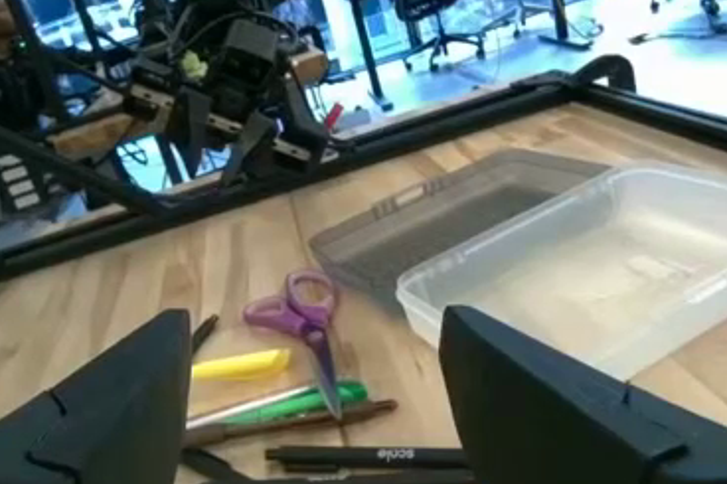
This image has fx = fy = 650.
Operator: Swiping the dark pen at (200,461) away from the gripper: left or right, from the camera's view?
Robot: Left
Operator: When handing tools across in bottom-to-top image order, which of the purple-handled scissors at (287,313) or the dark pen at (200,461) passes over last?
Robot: The purple-handled scissors
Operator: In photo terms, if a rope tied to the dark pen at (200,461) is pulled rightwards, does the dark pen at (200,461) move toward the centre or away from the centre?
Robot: Toward the centre
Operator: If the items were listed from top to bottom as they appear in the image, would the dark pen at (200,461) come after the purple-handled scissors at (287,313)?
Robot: Yes
